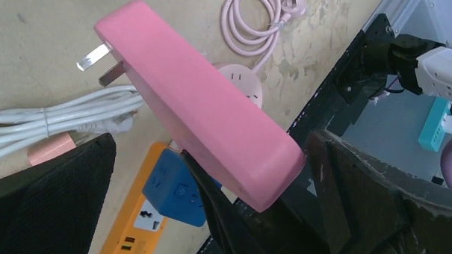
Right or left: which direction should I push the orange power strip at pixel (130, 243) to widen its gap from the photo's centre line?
Left

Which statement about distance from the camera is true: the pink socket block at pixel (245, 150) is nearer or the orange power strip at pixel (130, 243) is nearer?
The pink socket block is nearer

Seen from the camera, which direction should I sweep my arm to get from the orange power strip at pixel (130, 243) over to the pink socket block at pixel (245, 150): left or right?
Right

